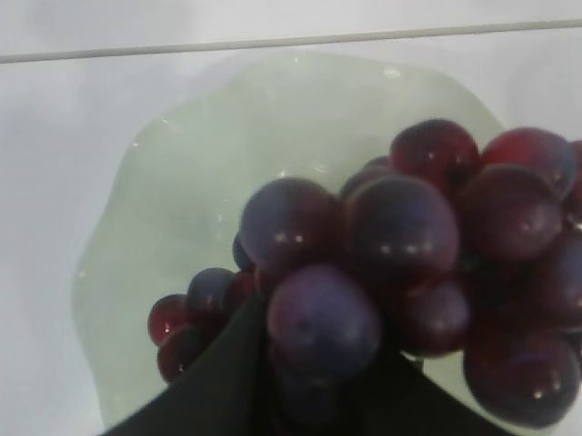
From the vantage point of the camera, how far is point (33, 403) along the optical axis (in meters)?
0.237

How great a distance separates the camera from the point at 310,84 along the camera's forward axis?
0.263 meters

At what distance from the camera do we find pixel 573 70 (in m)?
0.268

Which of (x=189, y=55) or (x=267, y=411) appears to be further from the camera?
(x=189, y=55)

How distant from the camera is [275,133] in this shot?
0.837 feet

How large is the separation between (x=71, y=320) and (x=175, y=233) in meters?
0.074

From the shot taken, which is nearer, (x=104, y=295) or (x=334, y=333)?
(x=334, y=333)

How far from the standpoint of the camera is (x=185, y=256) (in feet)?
0.789

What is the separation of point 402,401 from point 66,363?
0.742ft

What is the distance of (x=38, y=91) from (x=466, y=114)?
25.1 cm

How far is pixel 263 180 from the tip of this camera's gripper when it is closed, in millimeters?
137

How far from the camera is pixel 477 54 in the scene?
26.9 cm

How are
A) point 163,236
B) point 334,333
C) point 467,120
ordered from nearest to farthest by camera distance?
point 334,333
point 163,236
point 467,120

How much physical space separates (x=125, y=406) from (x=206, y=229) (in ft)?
0.333

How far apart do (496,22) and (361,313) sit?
0.261m

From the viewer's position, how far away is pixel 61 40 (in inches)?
10.65

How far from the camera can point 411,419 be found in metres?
0.065

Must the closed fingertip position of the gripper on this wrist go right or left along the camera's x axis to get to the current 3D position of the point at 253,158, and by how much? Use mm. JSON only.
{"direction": "left", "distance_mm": 24}

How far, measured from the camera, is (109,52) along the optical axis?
27.0 cm

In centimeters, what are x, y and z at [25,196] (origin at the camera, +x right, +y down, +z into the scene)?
(-15.0, -0.4, 25.5)

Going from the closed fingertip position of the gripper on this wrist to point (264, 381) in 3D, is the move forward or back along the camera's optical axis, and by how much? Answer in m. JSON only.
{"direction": "back", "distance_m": 0.032}

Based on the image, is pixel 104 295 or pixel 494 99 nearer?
pixel 104 295

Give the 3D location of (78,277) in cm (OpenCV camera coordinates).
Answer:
(-11.7, 4.1, 24.8)

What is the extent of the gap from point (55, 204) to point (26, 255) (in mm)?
32

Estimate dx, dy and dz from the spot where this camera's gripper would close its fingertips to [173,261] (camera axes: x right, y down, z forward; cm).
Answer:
(-6.6, -0.1, 12.0)

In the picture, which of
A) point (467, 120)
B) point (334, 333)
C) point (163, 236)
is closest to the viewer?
point (334, 333)

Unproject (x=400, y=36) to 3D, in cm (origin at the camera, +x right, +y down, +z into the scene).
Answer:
(6.5, -10.0, 27.1)
